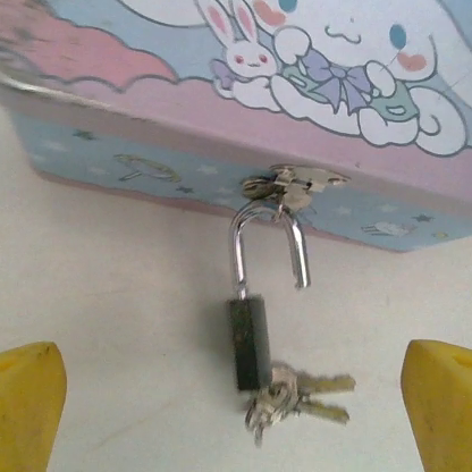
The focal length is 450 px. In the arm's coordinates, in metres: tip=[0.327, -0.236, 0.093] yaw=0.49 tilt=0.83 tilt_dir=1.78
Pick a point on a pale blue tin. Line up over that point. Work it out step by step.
Pale blue tin: at (315, 64)
Where the gripper would land: (175, 355)
Error right in the image ≈ 0.022 m
Error up in the image ≈ 0.075 m
Image right, in the arm's axes = (cos(yaw), sin(yaw)) = (cos(0.49), sin(0.49)) = (0.882, 0.471)
Image up, in the arm's axes = (-sin(yaw), cos(yaw)) = (-0.471, 0.882)
Move = error right * image right + error up * image up = 0.022 * (0.882, 0.471) + 0.075 * (-0.471, 0.882) = (-0.016, 0.077) m
Goal = tip + move = (0.327, -0.236) + (-0.016, 0.077) = (0.311, -0.159) m
Distance to move = sqrt((-0.016)^2 + 0.077^2) = 0.079 m
Lined up already (within 0.02 m)? 0.079 >= 0.02, so no
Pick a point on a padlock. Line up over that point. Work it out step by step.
Padlock: at (247, 342)
Where the gripper would land: (175, 355)
Error right in the image ≈ 0.017 m
Error up in the image ≈ 0.004 m
Image right, in the arm's axes = (cos(yaw), sin(yaw)) = (cos(0.49), sin(0.49)) = (0.882, 0.471)
Image up, in the arm's axes = (-sin(yaw), cos(yaw)) = (-0.471, 0.882)
Move = error right * image right + error up * image up = 0.017 * (0.882, 0.471) + 0.004 * (-0.471, 0.882) = (0.013, 0.012) m
Goal = tip + move = (0.327, -0.236) + (0.013, 0.012) = (0.340, -0.224) m
Distance to move = sqrt(0.013^2 + 0.012^2) = 0.018 m
Lined up already (within 0.02 m)? 0.018 < 0.02, so yes
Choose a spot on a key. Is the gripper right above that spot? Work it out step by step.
Key: at (323, 385)
Where the gripper would land: (175, 355)
Error right in the image ≈ 0.058 m
Error up in the image ≈ -0.010 m
Image right, in the arm's axes = (cos(yaw), sin(yaw)) = (cos(0.49), sin(0.49)) = (0.882, 0.471)
Image up, in the arm's axes = (-sin(yaw), cos(yaw)) = (-0.471, 0.882)
Move = error right * image right + error up * image up = 0.058 * (0.882, 0.471) + (-0.010) * (-0.471, 0.882) = (0.056, 0.018) m
Goal = tip + move = (0.327, -0.236) + (0.056, 0.018) = (0.383, -0.218) m
Distance to move = sqrt(0.056^2 + 0.018^2) = 0.059 m
Lined up (within 0.02 m)? 0.059 >= 0.02, so no
